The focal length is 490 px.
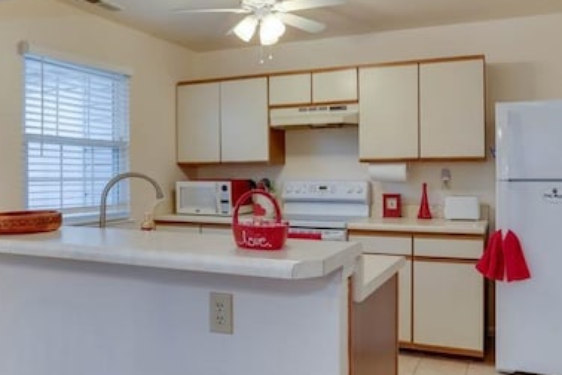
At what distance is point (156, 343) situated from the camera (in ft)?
5.34

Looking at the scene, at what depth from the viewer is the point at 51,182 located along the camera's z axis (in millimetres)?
3190

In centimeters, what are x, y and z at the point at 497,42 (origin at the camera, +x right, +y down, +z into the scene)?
(157, -105, 338)

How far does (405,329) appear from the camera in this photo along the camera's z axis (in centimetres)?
322

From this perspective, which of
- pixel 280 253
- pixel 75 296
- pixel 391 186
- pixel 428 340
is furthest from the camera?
pixel 391 186

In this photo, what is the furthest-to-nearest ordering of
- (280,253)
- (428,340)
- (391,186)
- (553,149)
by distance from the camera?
(391,186) → (428,340) → (553,149) → (280,253)

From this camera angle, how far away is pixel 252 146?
12.8 feet

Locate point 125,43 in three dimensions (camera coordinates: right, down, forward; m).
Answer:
(-1.15, -1.07, 3.63)

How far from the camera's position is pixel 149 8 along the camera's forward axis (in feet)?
10.4

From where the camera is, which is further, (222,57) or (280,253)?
(222,57)

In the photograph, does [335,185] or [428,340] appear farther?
[335,185]

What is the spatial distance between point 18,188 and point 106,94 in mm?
946

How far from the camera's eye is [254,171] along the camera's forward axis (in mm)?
4237

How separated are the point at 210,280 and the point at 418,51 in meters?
2.77

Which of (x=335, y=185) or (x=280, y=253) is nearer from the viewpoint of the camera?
(x=280, y=253)

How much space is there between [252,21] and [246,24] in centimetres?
4

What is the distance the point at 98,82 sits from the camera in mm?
3487

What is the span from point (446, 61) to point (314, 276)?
254 cm

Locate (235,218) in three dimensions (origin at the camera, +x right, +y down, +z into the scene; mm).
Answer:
(-127, 85, 1418)

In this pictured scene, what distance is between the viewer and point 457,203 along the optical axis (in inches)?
132

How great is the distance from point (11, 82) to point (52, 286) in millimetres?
1599

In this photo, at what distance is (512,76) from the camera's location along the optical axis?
335 centimetres

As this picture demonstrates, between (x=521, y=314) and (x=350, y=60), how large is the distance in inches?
87.0
